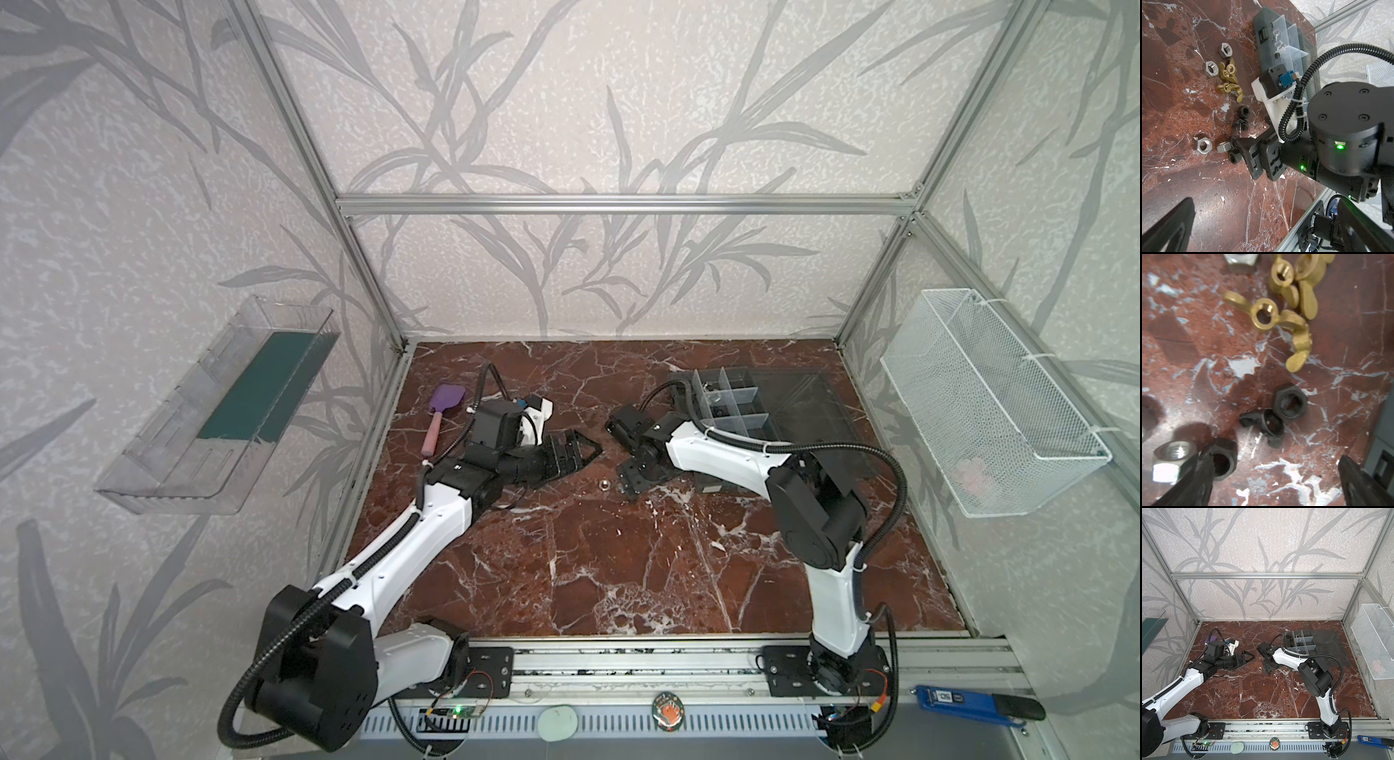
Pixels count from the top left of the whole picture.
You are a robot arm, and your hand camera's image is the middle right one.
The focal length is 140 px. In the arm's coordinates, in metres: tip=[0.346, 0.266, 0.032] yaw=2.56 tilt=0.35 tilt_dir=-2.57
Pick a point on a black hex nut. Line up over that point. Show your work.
Black hex nut: at (1289, 402)
Going straight down, the gripper lands at: (1269, 444)
Gap right in the image ~ 0.016 m
Gap up in the image ~ 0.032 m
Image right, in the arm's axes = (cos(yaw), sin(yaw)) = (cos(2.56), sin(2.56)) = (-0.836, 0.549)
Image up, in the arm's axes = (-sin(yaw), cos(yaw)) = (-0.549, -0.836)
Move = gap right * image right + gap up * image up = 0.016 * (-0.836, 0.549) + 0.032 * (-0.549, -0.836) = (-0.031, -0.018) m
Target = tip + move = (0.346, 0.266) + (-0.031, -0.018) = (0.315, 0.248) m
Length of the move = sqrt((-0.031)**2 + (-0.018)**2) = 0.036 m
Already lined up (within 0.02 m)? 0.036 >= 0.02, so no
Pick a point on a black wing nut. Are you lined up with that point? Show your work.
Black wing nut: at (1270, 426)
Going straight down, the gripper lands at: (1269, 444)
Gap right in the image ~ 0.000 m
Gap up in the image ~ 0.018 m
Image right, in the arm's axes = (cos(yaw), sin(yaw)) = (cos(2.56), sin(2.56)) = (-0.836, 0.549)
Image up, in the arm's axes = (-sin(yaw), cos(yaw)) = (-0.549, -0.836)
Move = gap right * image right + gap up * image up = 0.000 * (-0.836, 0.549) + 0.018 * (-0.549, -0.836) = (-0.010, -0.015) m
Target = tip + move = (0.346, 0.266) + (-0.010, -0.015) = (0.336, 0.251) m
Length of the move = sqrt((-0.010)**2 + (-0.015)**2) = 0.018 m
Lined up (within 0.02 m)? 0.018 < 0.02, so yes
